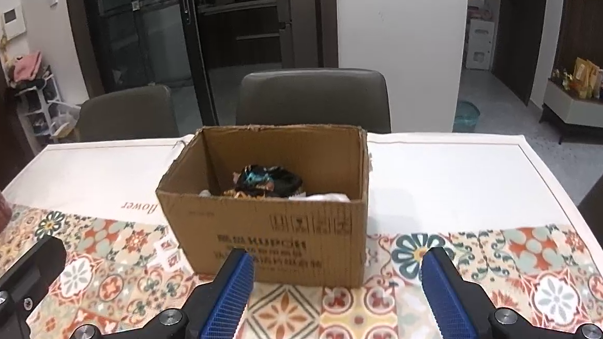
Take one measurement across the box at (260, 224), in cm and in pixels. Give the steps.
Actual size ≈ 20.4 cm
Edges: (258, 281), (264, 126)
Apparent size = √((264 - 258)² + (281 - 126)²) = 155 px
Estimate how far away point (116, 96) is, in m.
0.732
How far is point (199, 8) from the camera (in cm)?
299.6
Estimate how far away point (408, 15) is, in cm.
127.5
